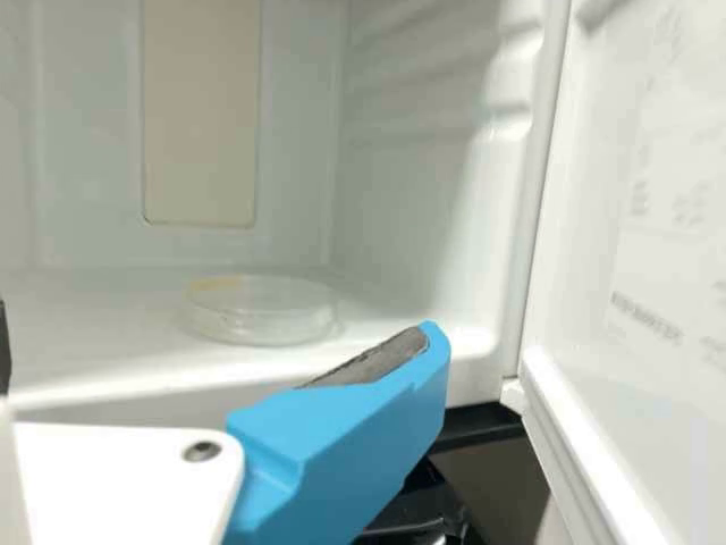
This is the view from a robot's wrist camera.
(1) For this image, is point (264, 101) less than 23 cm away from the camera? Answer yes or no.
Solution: no
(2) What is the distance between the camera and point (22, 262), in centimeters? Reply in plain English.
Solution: The estimated depth of point (22, 262) from the camera is 43.0 cm.
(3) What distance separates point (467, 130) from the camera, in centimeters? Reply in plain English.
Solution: The range from the camera to point (467, 130) is 33.8 cm.
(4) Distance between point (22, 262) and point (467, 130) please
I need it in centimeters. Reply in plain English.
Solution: The Euclidean distance from point (22, 262) to point (467, 130) measures 37.6 cm.
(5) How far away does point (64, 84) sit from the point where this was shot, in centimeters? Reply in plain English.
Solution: The estimated depth of point (64, 84) from the camera is 42.2 cm.
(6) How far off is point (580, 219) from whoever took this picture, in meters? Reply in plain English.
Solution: The z-distance from the camera to point (580, 219) is 0.271 m.
